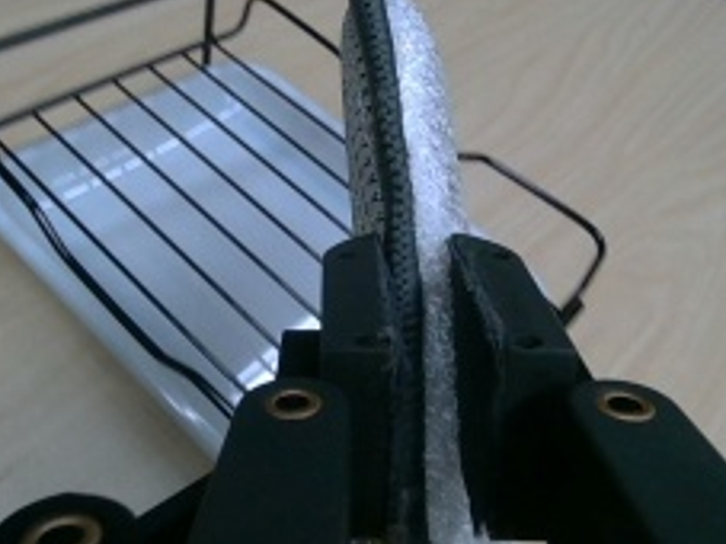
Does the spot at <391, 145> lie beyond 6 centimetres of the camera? yes
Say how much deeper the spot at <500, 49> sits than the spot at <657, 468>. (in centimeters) 35.3 centimetres
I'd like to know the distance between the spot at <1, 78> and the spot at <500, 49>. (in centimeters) 27.3 centimetres
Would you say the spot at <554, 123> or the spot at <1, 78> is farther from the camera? the spot at <554, 123>
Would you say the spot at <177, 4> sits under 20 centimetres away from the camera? no
